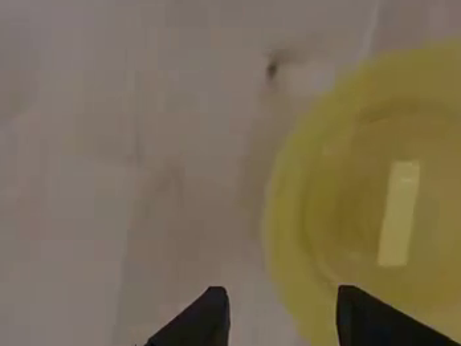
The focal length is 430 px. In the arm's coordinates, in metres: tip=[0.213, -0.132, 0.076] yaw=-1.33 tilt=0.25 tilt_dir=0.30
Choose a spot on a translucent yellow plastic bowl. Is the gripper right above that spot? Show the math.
Translucent yellow plastic bowl: at (448, 203)
Going straight down, the gripper lands at: (272, 252)
Error right in the picture ≈ 0.076 m
Error up in the picture ≈ 0.021 m
Picture right, in the arm's axes = (cos(yaw), sin(yaw)) = (cos(-1.33), sin(-1.33)) = (0.238, -0.971)
Picture up, in the arm's axes = (-sin(yaw), cos(yaw)) = (0.971, 0.238)
Move = error right × picture right + error up × picture up = 0.076 × (0.238, -0.971) + 0.021 × (0.971, 0.238) = (0.038, -0.069) m
Target = tip + move = (0.213, -0.132) + (0.038, -0.069) = (0.251, -0.201) m
Length of the move = √(0.038² + (-0.069)²) = 0.079 m
Lined up (within 0.02 m)? 0.079 ≥ 0.02, so no
